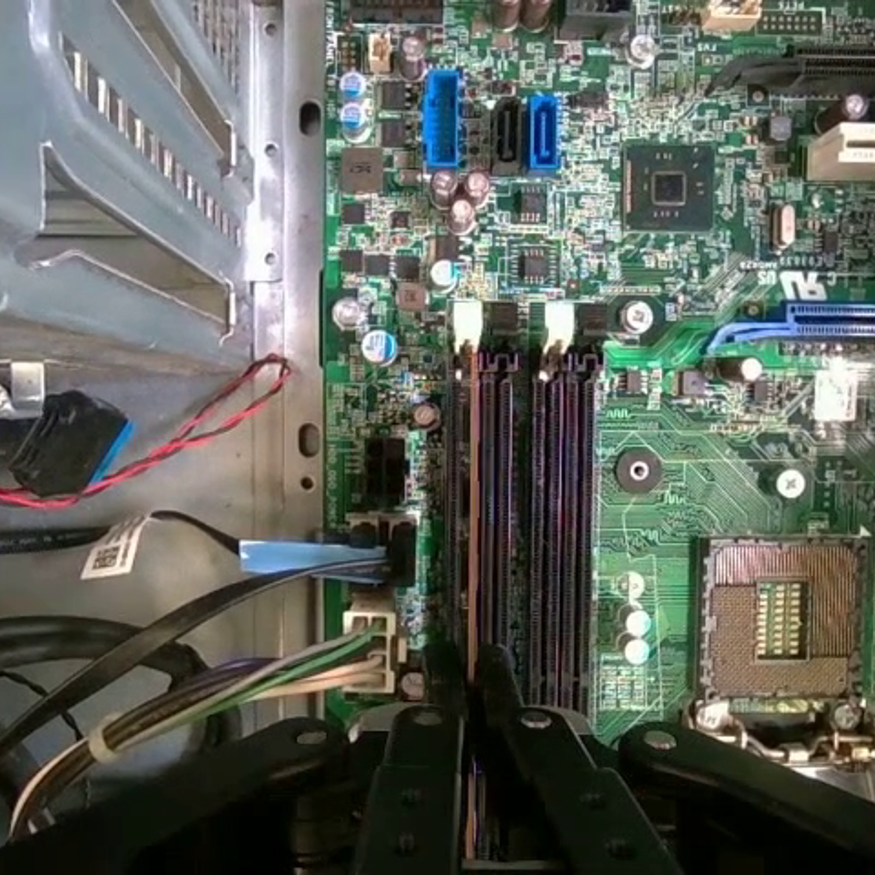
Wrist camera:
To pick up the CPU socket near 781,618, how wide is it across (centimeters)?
4 cm

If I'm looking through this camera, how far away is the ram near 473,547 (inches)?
7 in

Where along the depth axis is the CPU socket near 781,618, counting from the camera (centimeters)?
18 cm

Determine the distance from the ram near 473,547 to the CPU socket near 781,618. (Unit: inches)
3 in

